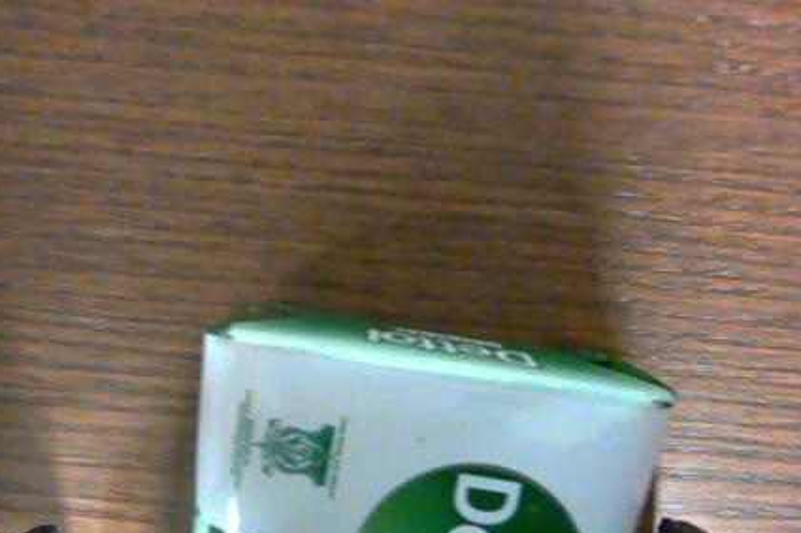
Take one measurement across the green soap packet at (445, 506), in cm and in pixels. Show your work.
Actual span ~ 5.3 cm
Opposite edges: (196, 491), (637, 519)
Span in pixels = sqrt((637 - 196)**2 + (519 - 491)**2) = 442 px
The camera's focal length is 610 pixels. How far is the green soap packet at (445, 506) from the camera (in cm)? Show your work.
Distance from the camera = focal length * actual span / span in pixels = 610 * 5.3 / 442 = 7.3 cm
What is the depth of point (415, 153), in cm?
9.1
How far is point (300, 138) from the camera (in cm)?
9.1
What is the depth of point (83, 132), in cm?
9.1
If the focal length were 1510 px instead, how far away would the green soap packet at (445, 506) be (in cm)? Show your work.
Distance from the camera = focal length * actual span / span in pixels = 1510 * 5.3 / 442 = 18.1 cm
